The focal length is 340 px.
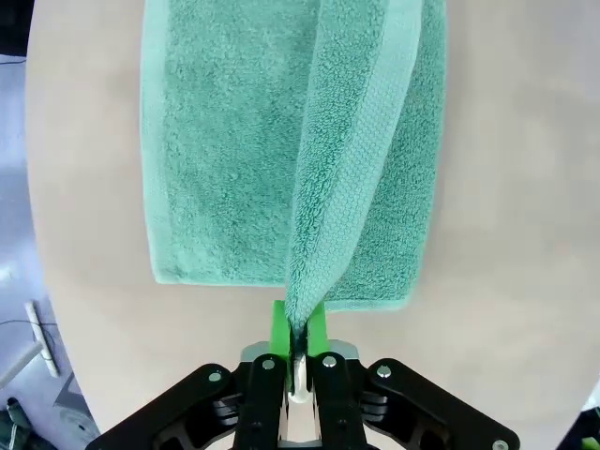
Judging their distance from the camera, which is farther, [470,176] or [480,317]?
[480,317]

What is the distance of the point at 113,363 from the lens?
0.902 feet

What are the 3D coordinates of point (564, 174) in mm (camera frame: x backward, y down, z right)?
(-196, -41, 197)

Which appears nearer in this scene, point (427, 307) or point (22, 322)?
point (427, 307)

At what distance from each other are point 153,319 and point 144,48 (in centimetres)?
20.6

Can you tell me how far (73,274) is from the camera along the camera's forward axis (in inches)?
9.78

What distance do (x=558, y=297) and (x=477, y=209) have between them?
12.2cm

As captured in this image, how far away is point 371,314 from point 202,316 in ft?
0.42

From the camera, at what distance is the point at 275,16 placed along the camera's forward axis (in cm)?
18.1

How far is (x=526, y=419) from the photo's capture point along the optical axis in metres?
0.27

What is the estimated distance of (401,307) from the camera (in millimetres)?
234

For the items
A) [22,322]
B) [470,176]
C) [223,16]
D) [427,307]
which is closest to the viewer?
[223,16]

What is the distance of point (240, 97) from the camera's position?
0.20 meters

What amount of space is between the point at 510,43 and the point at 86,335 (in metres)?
0.42

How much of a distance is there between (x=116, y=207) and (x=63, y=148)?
0.227 feet

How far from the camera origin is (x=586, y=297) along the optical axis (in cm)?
22.3

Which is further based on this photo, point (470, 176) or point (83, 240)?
point (83, 240)

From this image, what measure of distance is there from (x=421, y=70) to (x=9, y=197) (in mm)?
1794

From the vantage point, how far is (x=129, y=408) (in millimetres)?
294

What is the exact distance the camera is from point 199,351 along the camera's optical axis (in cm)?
26.0

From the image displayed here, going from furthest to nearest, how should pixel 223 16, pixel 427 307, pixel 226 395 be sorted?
pixel 427 307, pixel 223 16, pixel 226 395

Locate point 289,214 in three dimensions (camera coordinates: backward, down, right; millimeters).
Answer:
(-219, -11, -6)

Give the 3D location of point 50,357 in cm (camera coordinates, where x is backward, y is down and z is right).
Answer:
(-144.7, 71.0, -139.3)
